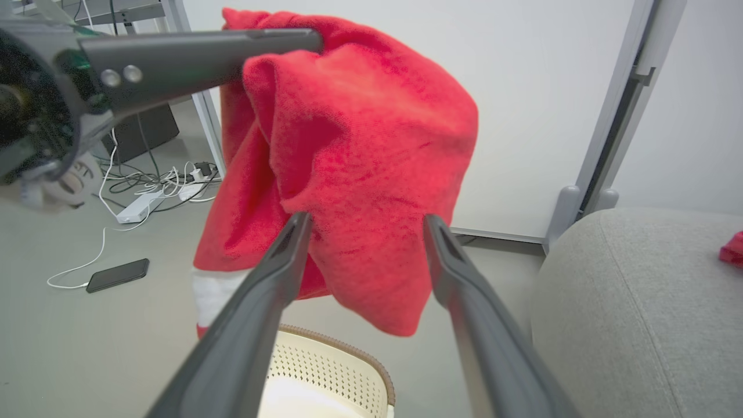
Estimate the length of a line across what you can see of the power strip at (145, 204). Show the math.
Real size ≈ 21.2 cm
Edge pixels: (122, 223), (162, 191)
Apparent size = √((162 − 122)² + (223 − 191)²) = 51 px
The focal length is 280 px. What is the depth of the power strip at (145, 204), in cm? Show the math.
Depth = focal length × real size / apparent size = 280 × 21.2 / 51 = 116.4 cm
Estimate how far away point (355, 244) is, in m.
0.105
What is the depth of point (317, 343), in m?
0.457
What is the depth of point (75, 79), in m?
0.074
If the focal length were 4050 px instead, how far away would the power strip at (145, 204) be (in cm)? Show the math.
Depth = focal length × real size / apparent size = 4050 × 21.2 / 51 = 1683.5 cm
